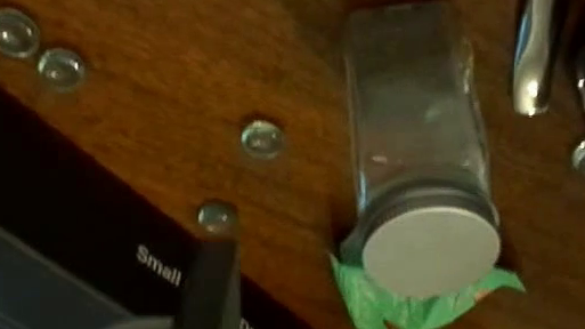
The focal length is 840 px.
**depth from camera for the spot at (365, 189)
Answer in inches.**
approximately 10.3 in

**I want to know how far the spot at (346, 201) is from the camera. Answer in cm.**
approximately 38.1 cm

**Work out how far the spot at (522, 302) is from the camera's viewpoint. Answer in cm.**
approximately 43.5 cm

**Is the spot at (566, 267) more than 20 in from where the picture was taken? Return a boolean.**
false

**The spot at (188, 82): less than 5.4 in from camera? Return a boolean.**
false

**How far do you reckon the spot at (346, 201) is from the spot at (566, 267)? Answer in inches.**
approximately 4.8 in

